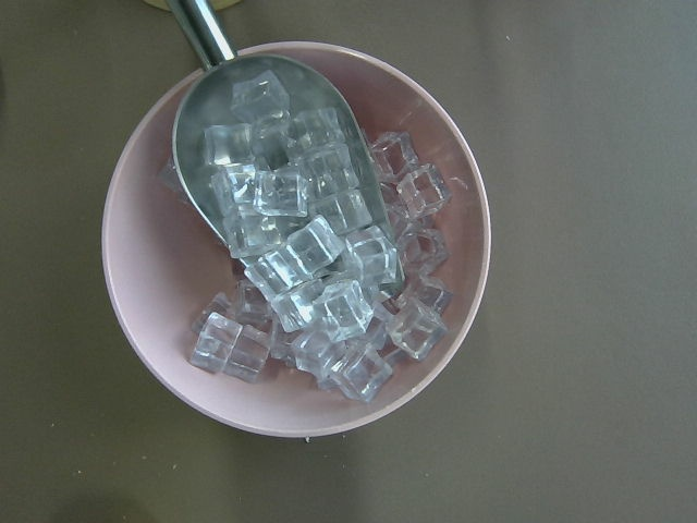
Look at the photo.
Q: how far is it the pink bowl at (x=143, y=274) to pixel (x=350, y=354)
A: 12.5 cm
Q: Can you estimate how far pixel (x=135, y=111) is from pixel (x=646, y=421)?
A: 41.1 cm
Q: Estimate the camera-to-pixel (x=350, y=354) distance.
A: 26.8 cm
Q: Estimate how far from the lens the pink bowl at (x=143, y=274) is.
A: 28.4 cm
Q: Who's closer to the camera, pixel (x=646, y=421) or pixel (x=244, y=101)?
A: pixel (x=244, y=101)
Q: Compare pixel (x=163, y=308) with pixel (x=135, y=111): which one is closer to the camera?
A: pixel (x=163, y=308)
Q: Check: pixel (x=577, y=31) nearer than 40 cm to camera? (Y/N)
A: Y
